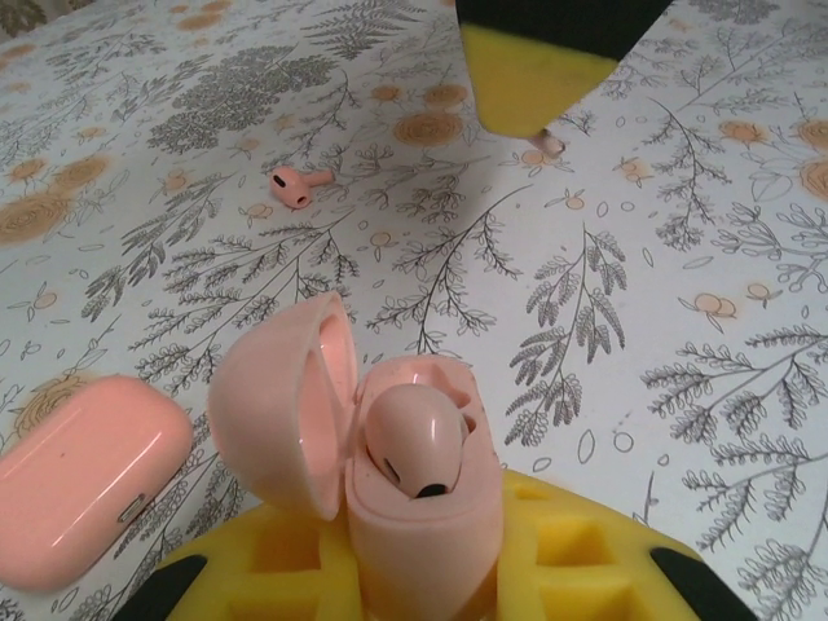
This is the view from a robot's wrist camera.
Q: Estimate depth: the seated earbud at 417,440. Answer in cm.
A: 6.1 cm.
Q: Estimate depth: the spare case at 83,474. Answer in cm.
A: 13.8 cm.
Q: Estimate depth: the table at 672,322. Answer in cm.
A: 17.9 cm.
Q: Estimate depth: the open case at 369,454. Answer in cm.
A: 6.8 cm.
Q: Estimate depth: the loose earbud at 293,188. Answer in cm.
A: 24.0 cm.
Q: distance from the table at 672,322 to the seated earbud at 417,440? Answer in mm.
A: 150 mm.
